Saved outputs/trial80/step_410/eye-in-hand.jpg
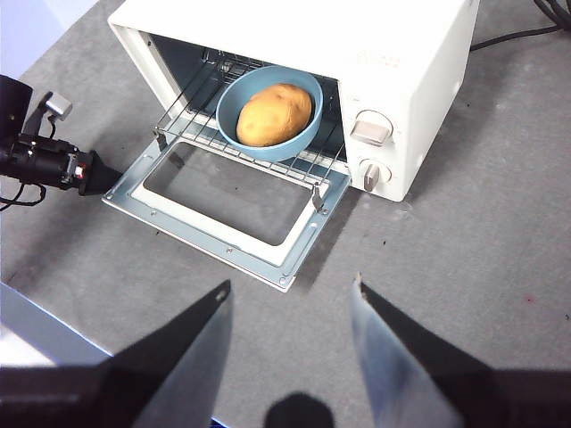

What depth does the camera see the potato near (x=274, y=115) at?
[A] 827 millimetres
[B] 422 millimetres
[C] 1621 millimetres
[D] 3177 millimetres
B

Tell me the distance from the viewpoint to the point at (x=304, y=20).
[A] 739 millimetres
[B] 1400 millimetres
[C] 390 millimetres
C

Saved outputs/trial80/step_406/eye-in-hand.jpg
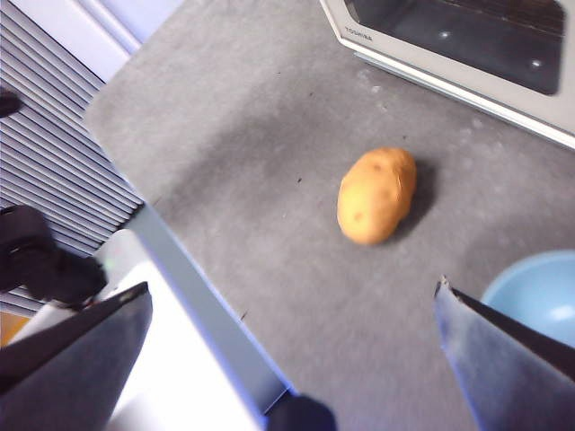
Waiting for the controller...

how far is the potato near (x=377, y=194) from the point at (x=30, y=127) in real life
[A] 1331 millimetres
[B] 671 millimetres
A

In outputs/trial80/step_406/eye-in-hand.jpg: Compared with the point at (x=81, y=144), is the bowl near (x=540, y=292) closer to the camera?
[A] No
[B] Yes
B

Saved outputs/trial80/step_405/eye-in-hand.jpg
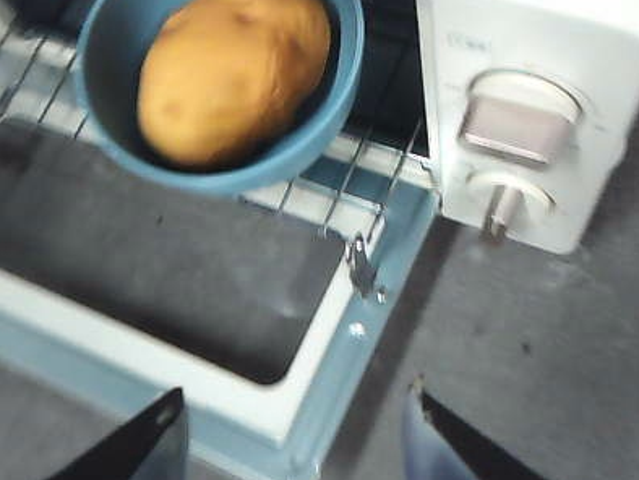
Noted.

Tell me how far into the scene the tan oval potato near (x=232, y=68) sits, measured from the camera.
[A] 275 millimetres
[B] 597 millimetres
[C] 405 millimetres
A

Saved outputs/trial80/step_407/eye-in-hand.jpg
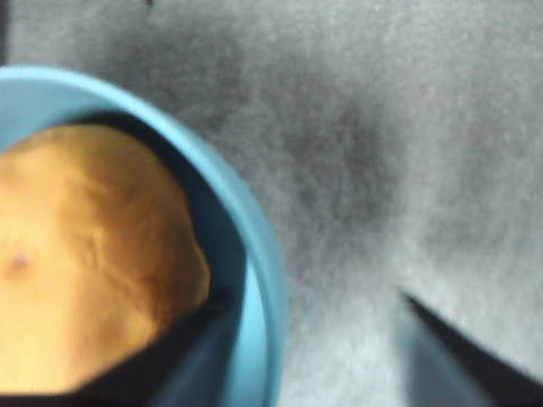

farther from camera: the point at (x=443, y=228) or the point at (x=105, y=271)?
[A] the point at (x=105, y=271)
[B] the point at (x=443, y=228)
B

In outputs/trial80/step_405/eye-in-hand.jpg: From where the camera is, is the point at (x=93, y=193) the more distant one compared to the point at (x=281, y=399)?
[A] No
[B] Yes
B

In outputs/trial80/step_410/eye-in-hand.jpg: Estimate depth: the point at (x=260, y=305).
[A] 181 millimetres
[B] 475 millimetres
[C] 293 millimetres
B

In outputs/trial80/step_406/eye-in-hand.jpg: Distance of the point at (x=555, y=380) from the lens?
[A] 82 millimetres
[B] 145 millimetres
A

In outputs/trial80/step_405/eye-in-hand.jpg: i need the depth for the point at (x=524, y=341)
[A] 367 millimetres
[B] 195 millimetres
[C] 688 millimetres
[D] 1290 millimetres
A

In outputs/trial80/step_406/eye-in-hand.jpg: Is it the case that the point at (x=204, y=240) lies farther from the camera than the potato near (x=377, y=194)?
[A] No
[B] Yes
B

